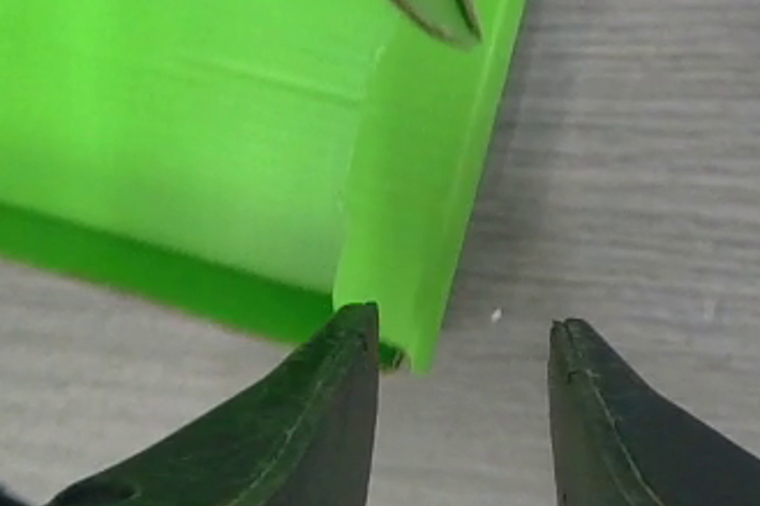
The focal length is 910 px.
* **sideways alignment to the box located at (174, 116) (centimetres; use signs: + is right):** -6.3
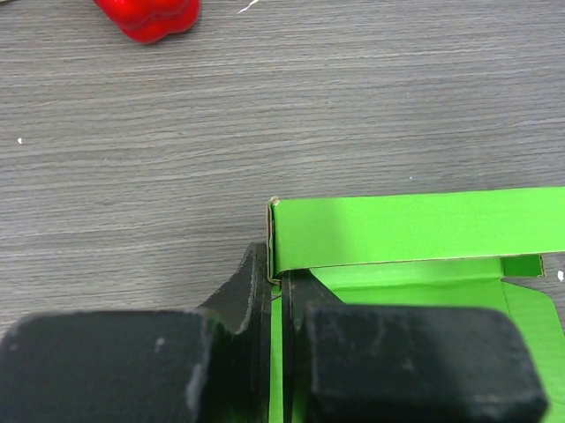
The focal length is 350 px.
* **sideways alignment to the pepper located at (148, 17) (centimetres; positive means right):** -6.5
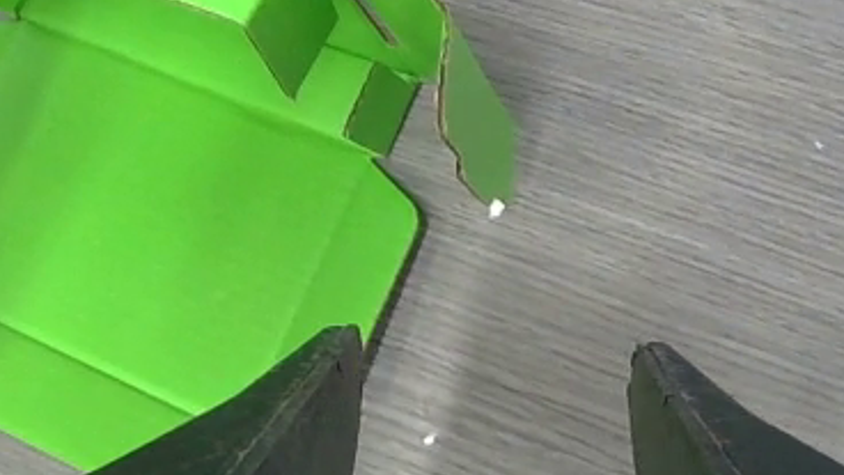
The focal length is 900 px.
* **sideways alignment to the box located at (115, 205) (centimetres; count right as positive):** -10.4
